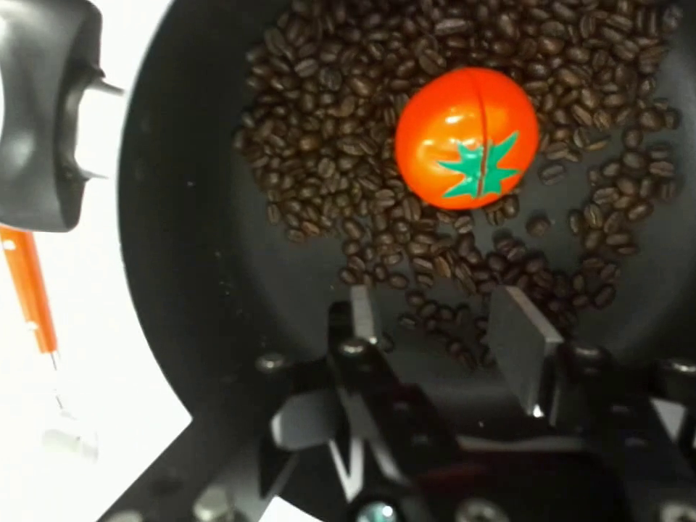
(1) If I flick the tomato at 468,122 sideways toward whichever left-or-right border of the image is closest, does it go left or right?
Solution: right
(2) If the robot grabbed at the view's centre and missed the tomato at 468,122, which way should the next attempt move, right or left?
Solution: right
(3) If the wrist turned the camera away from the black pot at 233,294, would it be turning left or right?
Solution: right
